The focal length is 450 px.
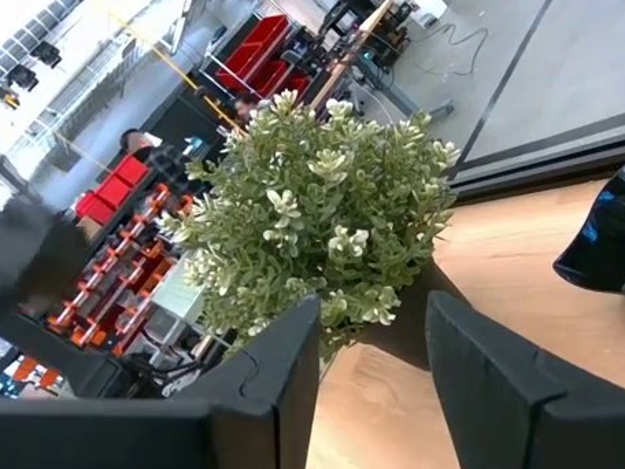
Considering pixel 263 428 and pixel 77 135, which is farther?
pixel 77 135

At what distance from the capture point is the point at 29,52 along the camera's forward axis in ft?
10.80

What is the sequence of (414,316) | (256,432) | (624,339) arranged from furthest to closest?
(414,316)
(624,339)
(256,432)

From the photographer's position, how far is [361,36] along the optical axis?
2.65 meters

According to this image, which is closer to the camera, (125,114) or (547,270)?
(547,270)

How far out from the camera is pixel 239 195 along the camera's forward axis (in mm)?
268

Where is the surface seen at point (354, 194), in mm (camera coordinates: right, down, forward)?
(24, -23, 250)

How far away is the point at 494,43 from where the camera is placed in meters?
2.95

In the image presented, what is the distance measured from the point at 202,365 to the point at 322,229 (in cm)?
57.7

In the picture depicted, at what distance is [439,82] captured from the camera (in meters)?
3.28

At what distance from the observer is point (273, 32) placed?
137.81 inches

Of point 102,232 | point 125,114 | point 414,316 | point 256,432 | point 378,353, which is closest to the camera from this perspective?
point 256,432

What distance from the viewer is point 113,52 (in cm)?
361.4

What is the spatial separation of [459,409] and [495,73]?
2977mm

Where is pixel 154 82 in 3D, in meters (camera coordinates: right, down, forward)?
(-1.323, -1.270, 3.741)

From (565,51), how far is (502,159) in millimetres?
729

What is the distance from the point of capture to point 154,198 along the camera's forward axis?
7.106ft

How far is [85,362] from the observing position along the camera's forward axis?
0.67m

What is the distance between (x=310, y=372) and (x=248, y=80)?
364.1 cm

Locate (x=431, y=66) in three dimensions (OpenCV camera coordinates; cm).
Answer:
(99.3, -140.2, 366.2)

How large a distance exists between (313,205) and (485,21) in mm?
3696

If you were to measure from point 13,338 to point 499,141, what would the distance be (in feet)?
7.02

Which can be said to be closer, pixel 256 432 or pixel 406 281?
pixel 256 432
